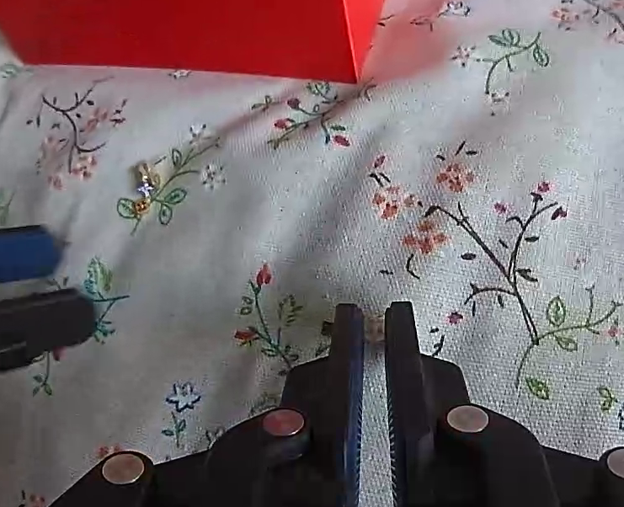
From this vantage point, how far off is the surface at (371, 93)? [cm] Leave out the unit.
16.2

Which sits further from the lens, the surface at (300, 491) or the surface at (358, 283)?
surface at (358, 283)

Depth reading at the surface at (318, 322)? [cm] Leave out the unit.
14.1

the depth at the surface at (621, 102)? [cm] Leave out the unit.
14.2

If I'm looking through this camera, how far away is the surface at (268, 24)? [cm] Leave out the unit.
15.7

